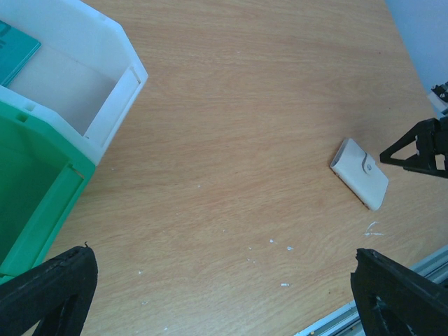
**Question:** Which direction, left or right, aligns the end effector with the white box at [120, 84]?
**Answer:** Left

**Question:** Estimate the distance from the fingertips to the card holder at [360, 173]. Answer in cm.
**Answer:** 41.3 centimeters

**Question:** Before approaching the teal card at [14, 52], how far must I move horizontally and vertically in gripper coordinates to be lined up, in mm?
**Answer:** Left: 216 millimeters and up: 55 millimeters

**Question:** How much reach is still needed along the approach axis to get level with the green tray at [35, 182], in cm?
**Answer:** 15.0 centimeters

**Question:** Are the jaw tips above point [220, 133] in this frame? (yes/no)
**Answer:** No

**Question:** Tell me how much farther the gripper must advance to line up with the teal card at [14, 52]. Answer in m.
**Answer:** 0.226 meters

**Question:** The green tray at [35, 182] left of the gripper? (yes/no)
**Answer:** Yes

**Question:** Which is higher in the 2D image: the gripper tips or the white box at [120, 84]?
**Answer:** The white box at [120, 84]

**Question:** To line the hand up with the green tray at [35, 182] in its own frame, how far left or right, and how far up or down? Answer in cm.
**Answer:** Left: 17.9 centimeters and down: 5.4 centimeters

